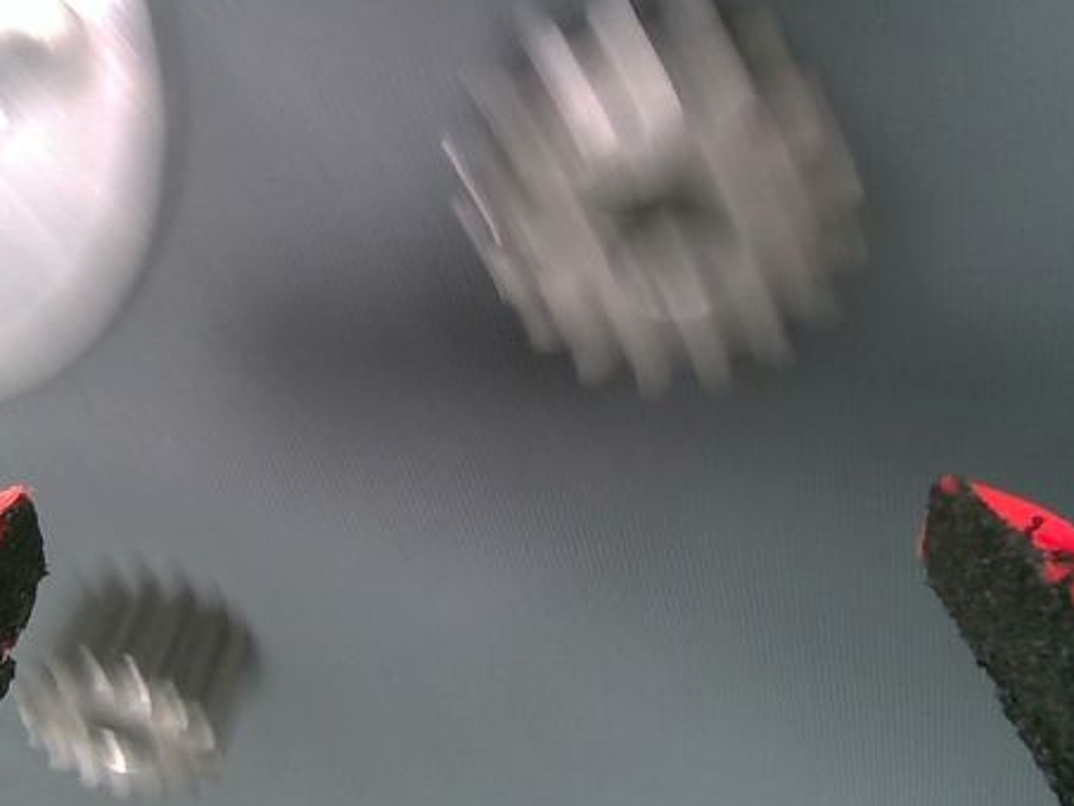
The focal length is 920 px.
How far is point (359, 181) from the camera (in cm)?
12.9
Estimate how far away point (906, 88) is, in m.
0.11
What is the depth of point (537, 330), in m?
0.14
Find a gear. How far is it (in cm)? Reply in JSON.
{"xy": [660, 200], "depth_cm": 11.9}
